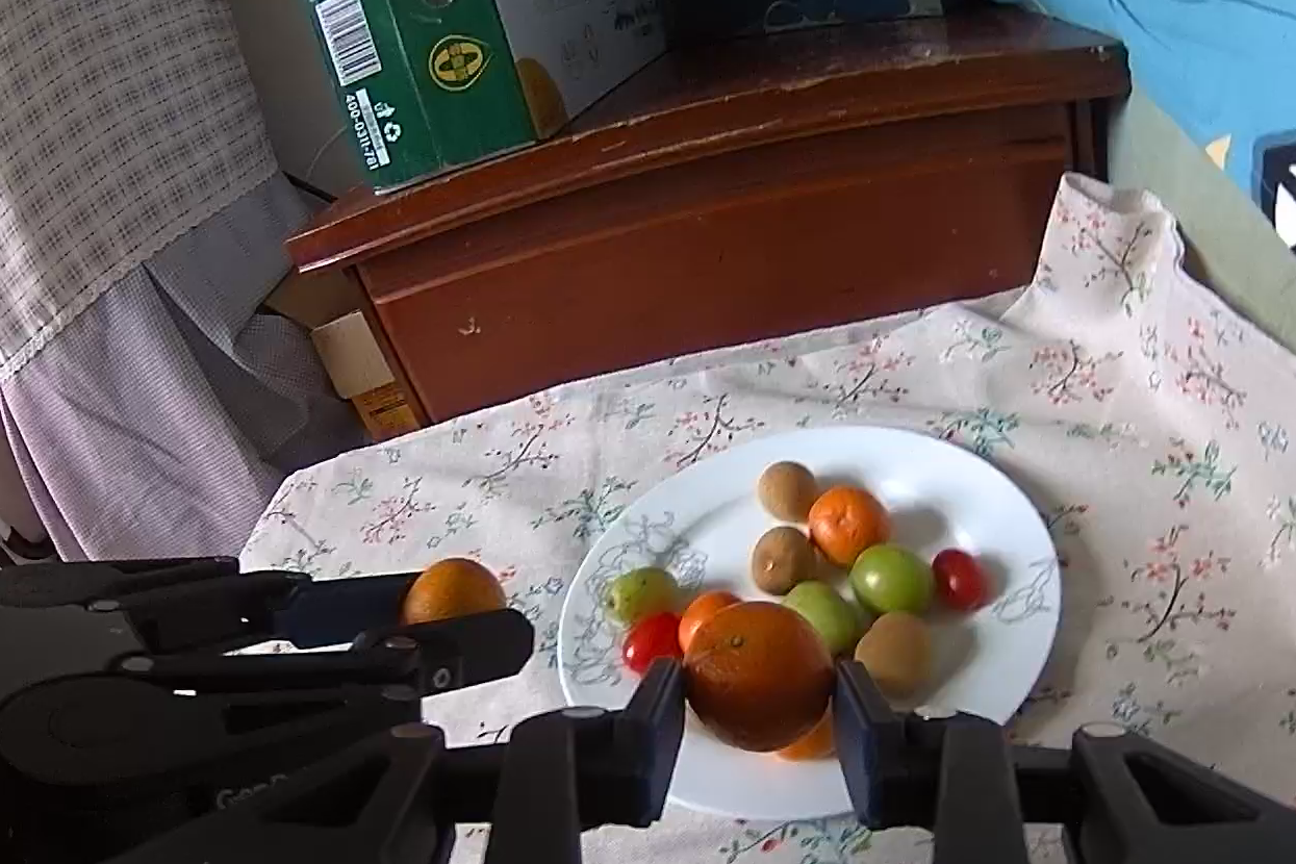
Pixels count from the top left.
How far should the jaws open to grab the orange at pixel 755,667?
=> The span of the orange at pixel 755,667 from edge to edge is 28 mm.
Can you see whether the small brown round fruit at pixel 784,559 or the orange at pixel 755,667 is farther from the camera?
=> Of the small brown round fruit at pixel 784,559 and the orange at pixel 755,667, the one with the larger depth is the small brown round fruit.
